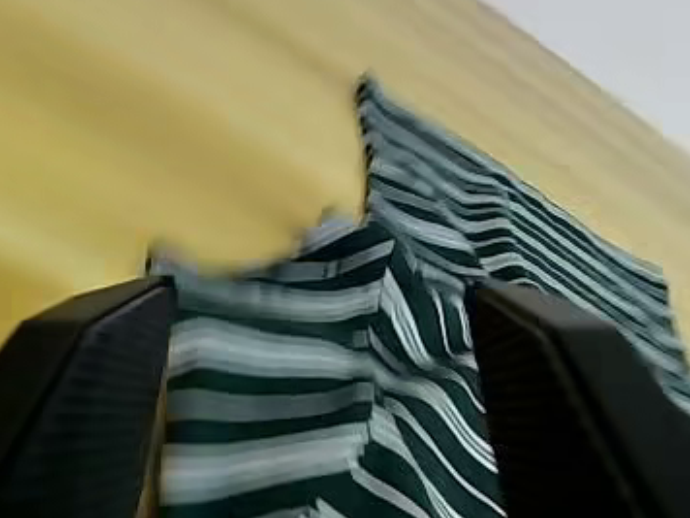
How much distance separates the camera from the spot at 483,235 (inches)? 14.9 in
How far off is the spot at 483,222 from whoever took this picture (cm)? 39.2 cm
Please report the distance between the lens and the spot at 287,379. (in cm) 19.8 cm
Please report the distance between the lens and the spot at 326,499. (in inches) 7.0 in
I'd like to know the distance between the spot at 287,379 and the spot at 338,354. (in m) 0.027 m
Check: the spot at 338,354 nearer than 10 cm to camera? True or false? false
